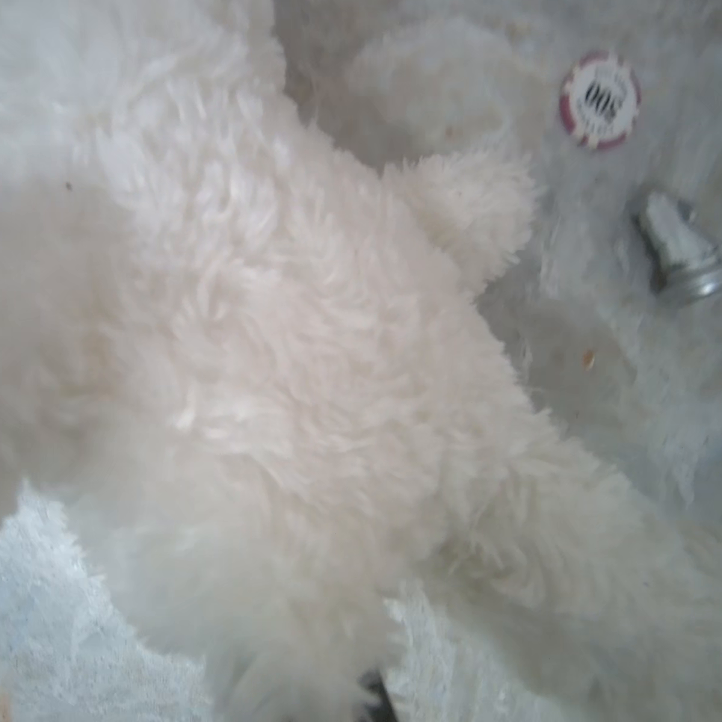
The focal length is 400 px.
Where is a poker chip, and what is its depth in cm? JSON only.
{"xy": [600, 88], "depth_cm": 19.5}
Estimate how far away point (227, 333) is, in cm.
7.6
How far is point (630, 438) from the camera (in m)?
0.21
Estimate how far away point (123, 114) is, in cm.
7.8
